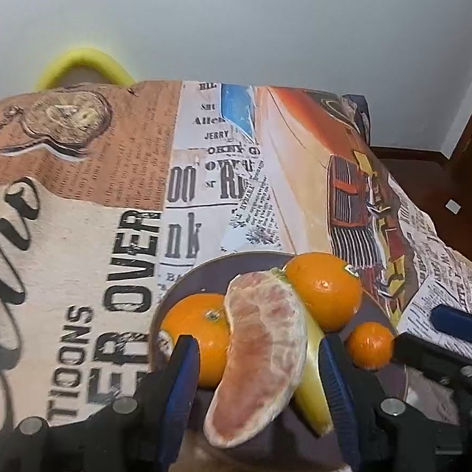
Which way should a virtual pan shift the view, right or left, so that the orange seen at (327,285) drifts toward the centre?
A: left
B: right
Answer:
B
Ranking the objects by how close they appear to the image's bottom edge, closest first, does the peeled grapefruit segment rank above the orange seen at (327,285)?
A: no
B: yes
Answer:
B
Moving sideways at a steady speed, the orange seen at (327,285) would exit the picture slowest by heading which way, left or right?
A: right
B: left
Answer:
B
Suppose the image is mirrored across its vertical midline. Is the cloth seen at (14,282) then right or left of centre?
A: left
B: right
Answer:
B
